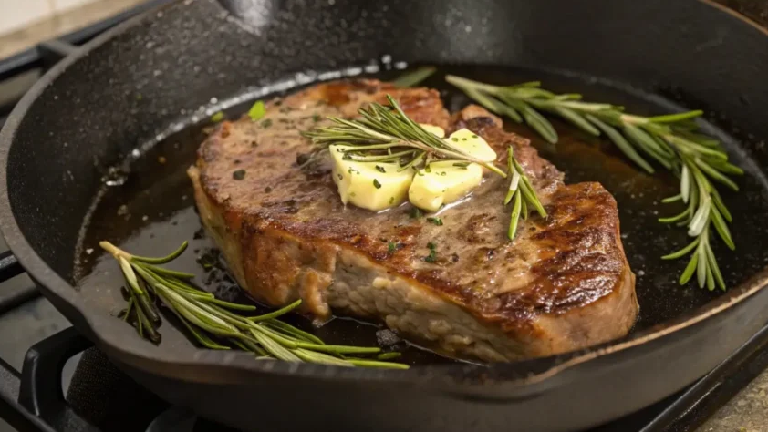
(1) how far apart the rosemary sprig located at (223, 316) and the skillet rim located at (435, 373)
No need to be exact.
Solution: About 11 centimeters.
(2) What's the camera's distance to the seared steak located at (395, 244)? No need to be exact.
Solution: About 55 centimeters.
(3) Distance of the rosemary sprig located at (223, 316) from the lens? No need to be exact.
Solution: About 53 centimeters.
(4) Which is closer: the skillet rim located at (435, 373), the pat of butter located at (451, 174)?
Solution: The skillet rim.
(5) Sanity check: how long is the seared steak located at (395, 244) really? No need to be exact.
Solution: About 17 centimeters.
